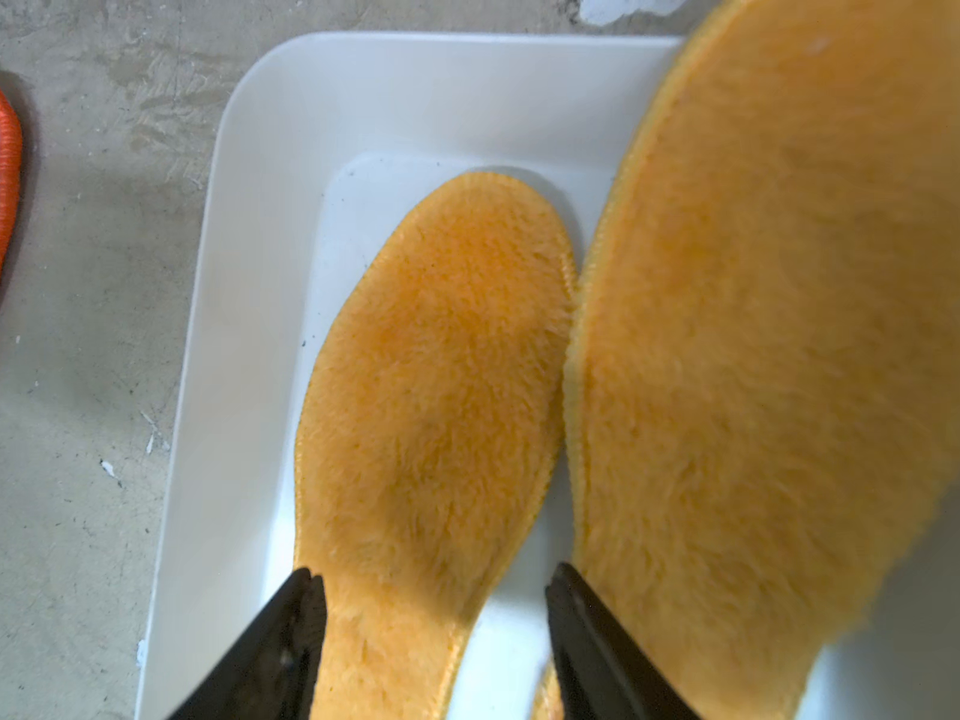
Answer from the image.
Which way to the tilted orange insole near <791, 311> from the tool tip, left or right?
Right.
Before approaching the flat orange insole near <437, 375>, how far must I move horizontally and vertically to be lined up, in centimetres?
Right 0.1 centimeters; up 3.2 centimeters.
How far ahead along the tool axis is the flat orange insole near <437, 375> from the TCP, in centimetres?
Roughly 4.1 centimeters.
please estimate depth for the tilted orange insole near <791, 311>
(in centimetres)
Roughly 8.7 centimeters.
What is the up/down distance the TCP must travel in the tool frame to align with the tilted orange insole near <791, 311>, in centimetres?
Up 5.8 centimeters.
